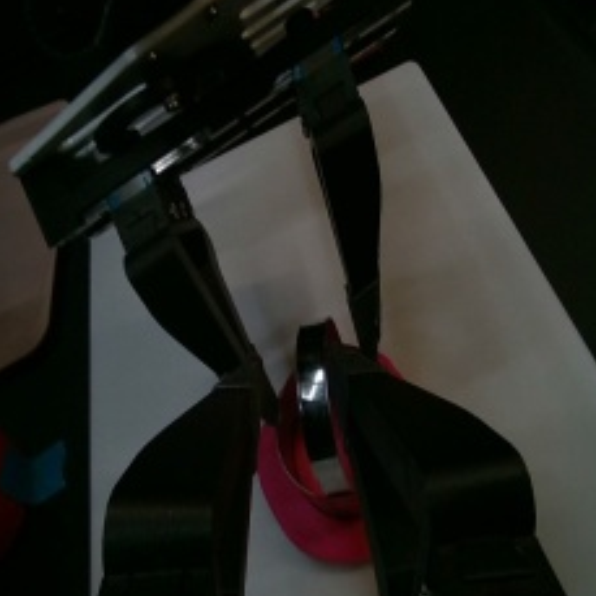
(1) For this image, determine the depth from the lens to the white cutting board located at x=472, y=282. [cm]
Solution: Around 22.7 cm.
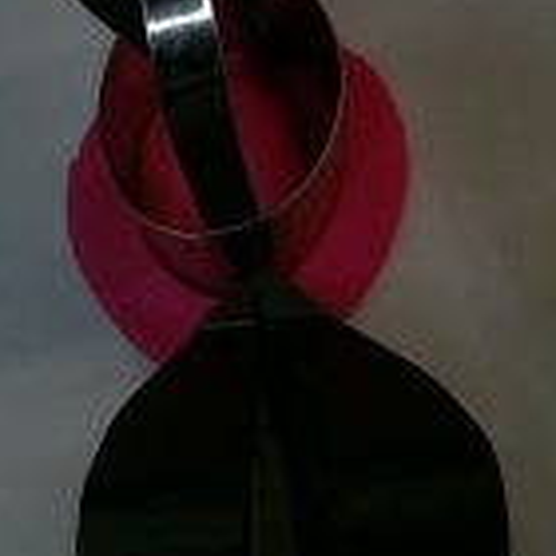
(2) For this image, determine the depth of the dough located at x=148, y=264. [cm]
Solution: Around 14.6 cm.
